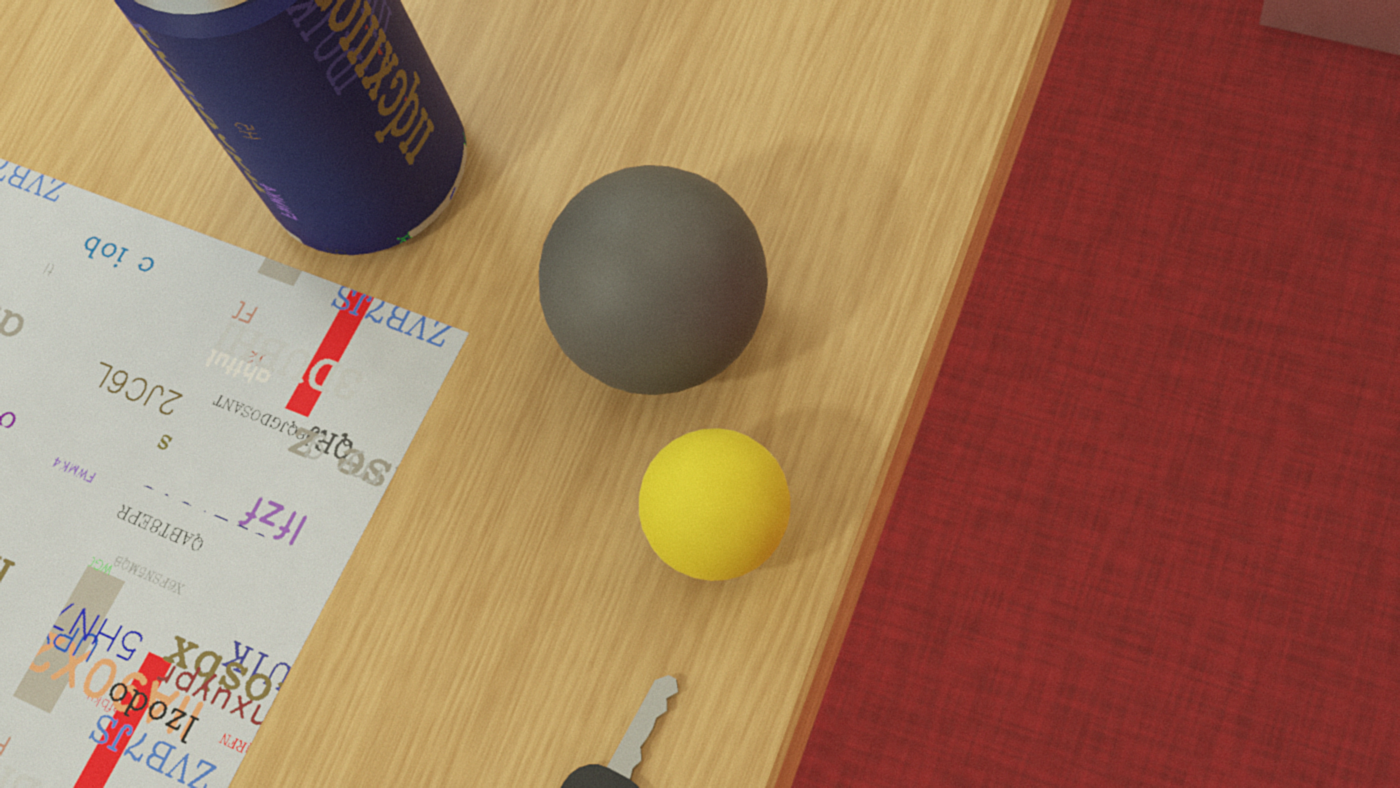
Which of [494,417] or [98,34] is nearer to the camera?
[494,417]

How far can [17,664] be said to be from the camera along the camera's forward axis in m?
0.567

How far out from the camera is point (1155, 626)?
1.449 metres

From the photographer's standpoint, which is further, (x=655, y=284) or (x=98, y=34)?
(x=98, y=34)

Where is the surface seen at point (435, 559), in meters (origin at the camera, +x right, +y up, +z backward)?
(-0.079, -0.049, -0.560)

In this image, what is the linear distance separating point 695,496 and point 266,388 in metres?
0.160

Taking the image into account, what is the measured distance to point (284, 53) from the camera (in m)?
0.500

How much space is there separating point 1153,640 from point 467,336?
97.7 cm

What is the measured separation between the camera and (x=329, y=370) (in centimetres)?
59.1

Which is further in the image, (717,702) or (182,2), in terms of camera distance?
(717,702)

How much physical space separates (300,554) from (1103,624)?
0.997 meters

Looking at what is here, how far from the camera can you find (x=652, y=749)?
0.528 metres

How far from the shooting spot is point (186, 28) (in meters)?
0.488

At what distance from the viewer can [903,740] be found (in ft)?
4.737

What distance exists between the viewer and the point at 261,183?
0.566 m

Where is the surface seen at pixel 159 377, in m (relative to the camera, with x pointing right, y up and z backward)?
(-0.172, 0.005, -0.599)
